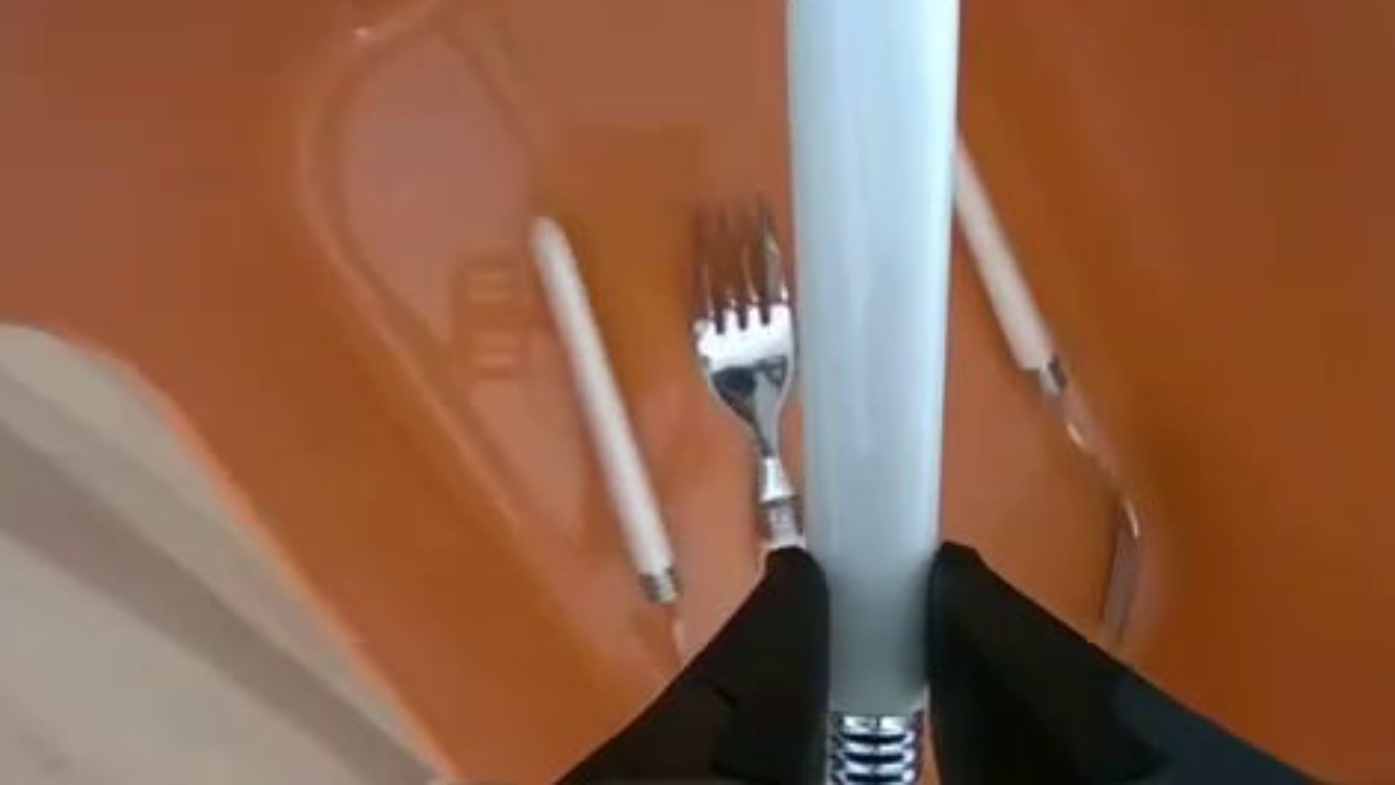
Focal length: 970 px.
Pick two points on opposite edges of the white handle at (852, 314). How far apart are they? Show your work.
True size ≈ 1.3 cm
Opposite edges: (801, 314), (946, 314)
Size in pixels = 946 - 801 = 145 px
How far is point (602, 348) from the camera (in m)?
0.227
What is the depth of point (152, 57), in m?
0.155
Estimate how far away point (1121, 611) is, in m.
0.275
